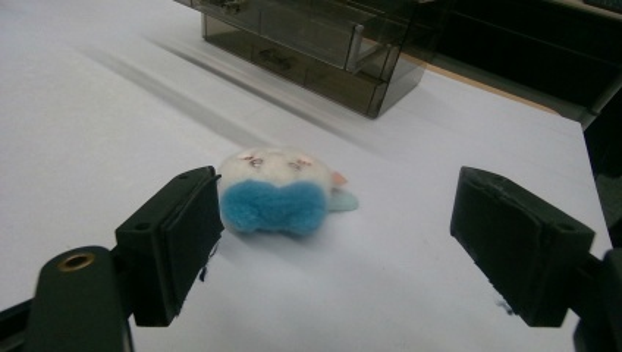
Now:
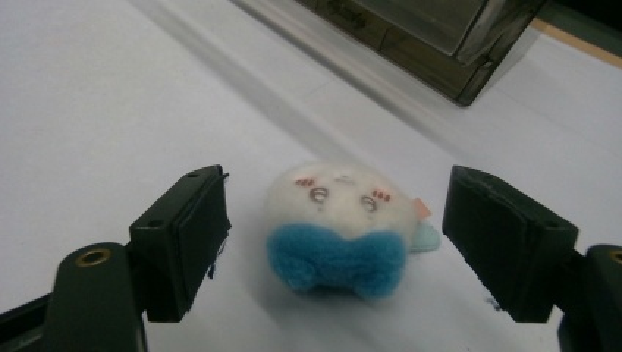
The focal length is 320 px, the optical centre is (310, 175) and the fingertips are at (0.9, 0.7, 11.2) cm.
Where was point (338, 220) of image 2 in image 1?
[271, 175]
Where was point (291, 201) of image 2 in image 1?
[236, 167]
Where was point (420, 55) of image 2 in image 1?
[334, 84]
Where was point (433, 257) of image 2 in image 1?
[354, 215]
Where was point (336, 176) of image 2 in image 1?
[269, 151]
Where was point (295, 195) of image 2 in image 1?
[239, 164]
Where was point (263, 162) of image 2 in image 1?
[215, 161]
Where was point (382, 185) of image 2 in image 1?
[304, 157]
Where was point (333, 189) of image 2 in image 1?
[267, 158]
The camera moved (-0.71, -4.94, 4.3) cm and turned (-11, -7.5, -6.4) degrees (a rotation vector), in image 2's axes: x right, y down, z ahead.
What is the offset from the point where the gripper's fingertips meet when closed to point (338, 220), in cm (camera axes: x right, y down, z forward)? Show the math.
In image 1: (271, 175)
Lens distortion: small
Corrected for the turn = (271, 175) rotated by (11, 7.5, 6.4) degrees = (316, 111)
Parallax in y = 111 - 220 = -109 px
Pixels from centre = 111 - 175 = -64 px
Depth = (focal length * move down - pixels from centre * move ahead) / parallax = (320 * (-4.94) - (-64) * 4.3) / (-109) = (-1580.8 - (-275.2)) / (-109) = -1305.6 / (-109) = 12.0 cm
Right of the camera = (x - centre x) * depth / focal length = (338 - 310) * 12.0 / 320 = 1.1 cm
Down from the camera = (y - centre y) * depth / focal length = (220 - 175) * 12.0 / 320 = 1.7 cm
From the fingertips = (right, down, depth) - fingertips = (1.1, 1.7, 12.0) - (0.9, 0.7, 11.2) = (0.2, 1.0, 0.8) cm
Would closing now pinch that exact spot? maybe
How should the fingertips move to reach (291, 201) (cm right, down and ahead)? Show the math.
In image 1: (236, 167)
Lens distortion: small
Corrected for the turn = (236, 167) rotated by (11, 7.5, 6.4) degrees = (283, 99)
Parallax in y = 99 - 201 = -102 px
Pixels from centre = 99 - 175 = -76 px
Depth = (focal length * move down - pixels from centre * move ahead) / parallax = (320 * (-4.94) - (-76) * 4.3) / (-102) = (-1580.8 - (-326.8)) / (-102) = -1254 / (-102) = 12.3 cm
Right of the camera = (x - centre x) * depth / focal length = (291 - 310) * 12.3 / 320 = -0.7 cm
Down from the camera = (y - centre y) * depth / focal length = (201 - 175) * 12.3 / 320 = 1.0 cm
From the fingertips = (right, down, depth) - fingertips = (-0.7, 1.0, 12.3) - (0.9, 0.7, 11.2) = (-1.6, 0.3, 1.1) cm
Would closing now pinch that exact spot? maybe
